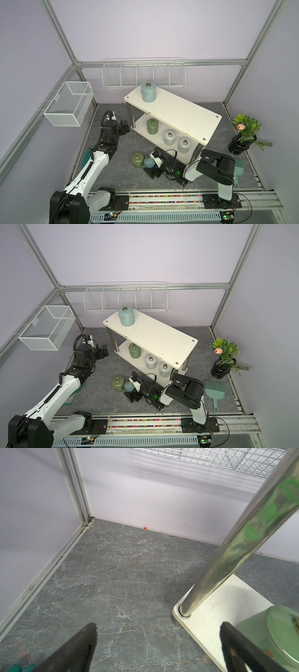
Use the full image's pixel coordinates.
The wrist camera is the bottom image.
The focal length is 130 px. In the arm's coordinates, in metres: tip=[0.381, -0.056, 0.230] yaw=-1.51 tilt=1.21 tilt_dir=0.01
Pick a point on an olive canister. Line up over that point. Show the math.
Olive canister: at (285, 639)
Spot straight below the gripper: (139, 660)
Gap right in the picture ≈ 0.187 m
Gap up in the picture ≈ 0.011 m
Picture right, in the arm's axes = (cos(yaw), sin(yaw)) = (cos(-1.51), sin(-1.51)) = (0.061, -0.998)
Picture up, in the arm's axes = (-sin(yaw), cos(yaw)) = (0.998, 0.061)
Move = gap right · picture right + gap up · picture up = 0.187 · (0.061, -0.998) + 0.011 · (0.998, 0.061) = (0.022, -0.186) m
Target = tip + move = (0.381, -0.056) + (0.022, -0.186) = (0.403, -0.242) m
Distance to move = √(0.022² + (-0.186)²) = 0.187 m
Lined up already (within 0.02 m)? 0.187 ≥ 0.02, so no
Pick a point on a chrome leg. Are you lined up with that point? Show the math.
Chrome leg: at (246, 535)
Spot straight below the gripper: (139, 660)
Gap right in the picture ≈ 0.074 m
Gap up in the picture ≈ 0.063 m
Picture right, in the arm's axes = (cos(yaw), sin(yaw)) = (cos(-1.51), sin(-1.51)) = (0.061, -0.998)
Picture up, in the arm's axes = (-sin(yaw), cos(yaw)) = (0.998, 0.061)
Move = gap right · picture right + gap up · picture up = 0.074 · (0.061, -0.998) + 0.063 · (0.998, 0.061) = (0.067, -0.070) m
Target = tip + move = (0.381, -0.056) + (0.067, -0.070) = (0.448, -0.126) m
Distance to move = √(0.067² + (-0.070)²) = 0.097 m
Lined up (within 0.02 m)? 0.097 ≥ 0.02, so no
